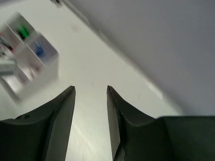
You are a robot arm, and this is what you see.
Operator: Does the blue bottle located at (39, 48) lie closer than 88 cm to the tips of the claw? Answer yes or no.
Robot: yes
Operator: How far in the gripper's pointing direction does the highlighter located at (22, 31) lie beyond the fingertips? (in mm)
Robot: The highlighter located at (22, 31): 326 mm.
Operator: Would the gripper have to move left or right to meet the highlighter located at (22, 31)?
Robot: Left.
